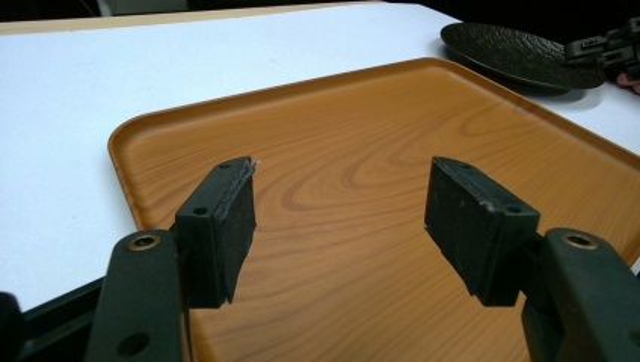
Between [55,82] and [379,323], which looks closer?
[379,323]

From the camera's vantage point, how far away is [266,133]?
0.859ft

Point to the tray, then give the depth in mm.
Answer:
[363,187], 230 mm

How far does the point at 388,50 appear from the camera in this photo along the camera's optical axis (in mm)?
440

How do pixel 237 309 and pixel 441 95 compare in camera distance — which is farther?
pixel 441 95

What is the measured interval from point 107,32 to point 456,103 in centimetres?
39.6

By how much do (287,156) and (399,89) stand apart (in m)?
0.17

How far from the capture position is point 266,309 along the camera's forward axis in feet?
0.52

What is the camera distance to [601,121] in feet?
1.20

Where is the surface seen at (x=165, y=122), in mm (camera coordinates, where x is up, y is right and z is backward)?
(45, -118, -249)

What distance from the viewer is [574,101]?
0.40 meters

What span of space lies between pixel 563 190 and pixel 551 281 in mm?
243

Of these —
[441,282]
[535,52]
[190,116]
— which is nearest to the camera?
[441,282]

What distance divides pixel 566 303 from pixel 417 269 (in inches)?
5.31

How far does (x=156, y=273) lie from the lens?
62 millimetres

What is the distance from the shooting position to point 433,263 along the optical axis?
193mm

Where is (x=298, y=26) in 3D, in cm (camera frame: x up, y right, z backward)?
(21.9, -3.1, -46.0)

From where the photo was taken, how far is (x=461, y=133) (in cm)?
29.9
